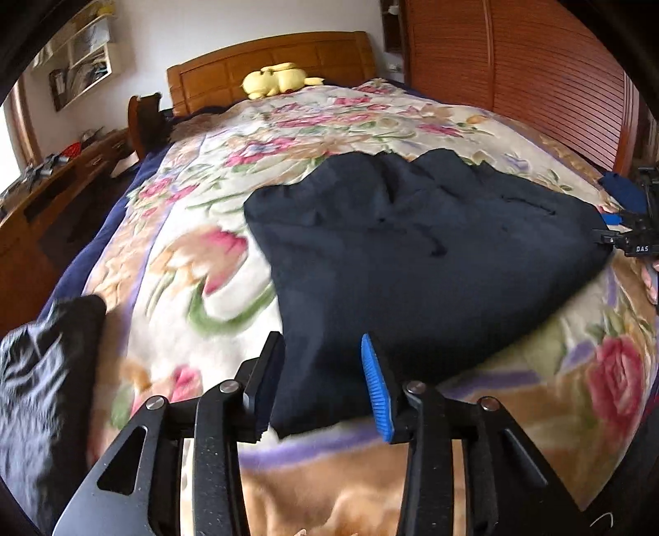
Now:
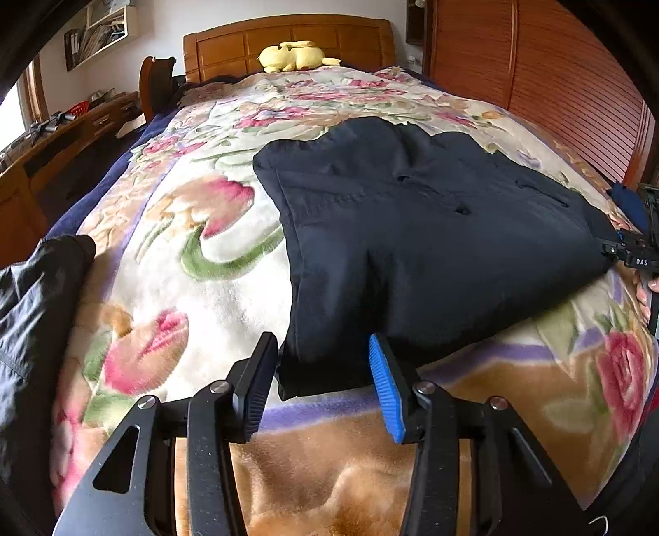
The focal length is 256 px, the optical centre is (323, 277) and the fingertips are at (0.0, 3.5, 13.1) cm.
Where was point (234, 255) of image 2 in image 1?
[235, 311]
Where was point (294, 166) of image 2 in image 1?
[280, 216]
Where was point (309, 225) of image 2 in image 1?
[296, 285]
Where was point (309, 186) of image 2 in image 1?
[295, 240]
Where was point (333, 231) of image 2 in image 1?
[318, 289]
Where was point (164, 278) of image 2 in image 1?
[175, 336]
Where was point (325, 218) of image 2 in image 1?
[311, 274]
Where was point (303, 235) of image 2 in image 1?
[291, 297]
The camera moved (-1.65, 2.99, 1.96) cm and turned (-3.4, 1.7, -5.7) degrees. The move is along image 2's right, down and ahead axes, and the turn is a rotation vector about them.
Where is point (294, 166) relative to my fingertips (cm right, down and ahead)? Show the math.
Match in image 1: (280, 216)
Lens distortion: too large to triangulate
Depth by eye ≈ 21.7 cm
Right of the camera ≈ -2.7 cm
Down from the camera ≈ -10.1 cm
Offset = (right, down, depth) - fingertips = (-2.7, -10.1, 21.7) - (0.0, 3.5, 13.1) = (-2.7, -13.6, 8.6) cm
Would the fingertips close on that exact spot? no
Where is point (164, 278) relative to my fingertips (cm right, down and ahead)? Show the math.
Match in image 1: (175, 336)
Lens distortion: too large to triangulate
Depth by eye ≈ 20.3 cm
Right of the camera ≈ -14.6 cm
Down from the camera ≈ 0.1 cm
Offset = (right, down, depth) - fingertips = (-14.6, 0.1, 20.3) - (0.0, 3.5, 13.1) = (-14.6, -3.4, 7.2) cm
Would the fingertips close on that exact spot? no
